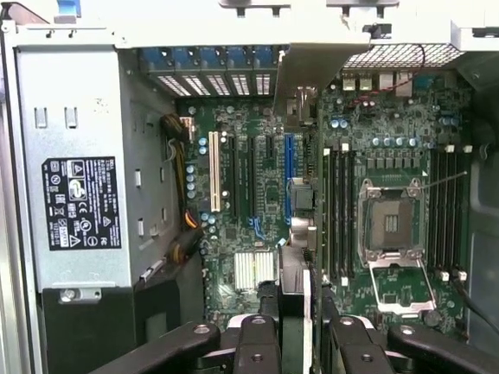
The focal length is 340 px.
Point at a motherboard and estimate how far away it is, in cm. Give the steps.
Pixel: (389, 182)
Edge pixels: (186, 200), (467, 204)
Apparent size = sqrt((467 - 186)**2 + (204 - 200)**2) = 281 px
Real size ~ 32.0 cm
Depth = focal length * real size / apparent size = 340 * 32.0 / 281 = 38.7 cm
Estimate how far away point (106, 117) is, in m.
0.229
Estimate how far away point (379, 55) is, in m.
0.300
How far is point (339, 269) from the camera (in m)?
0.388
